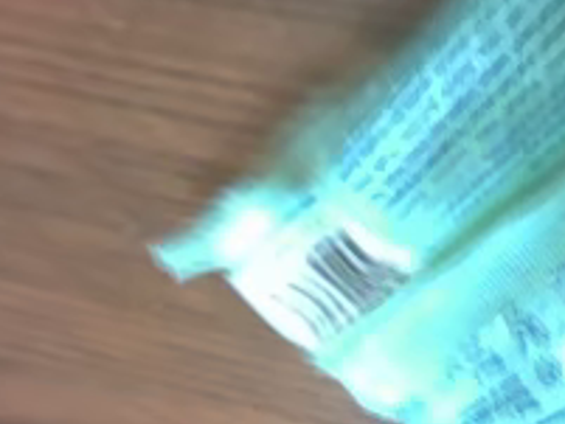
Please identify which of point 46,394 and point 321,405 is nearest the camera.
point 321,405
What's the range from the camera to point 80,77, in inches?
6.4 in
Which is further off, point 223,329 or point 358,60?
point 223,329
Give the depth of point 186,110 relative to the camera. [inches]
6.1 in
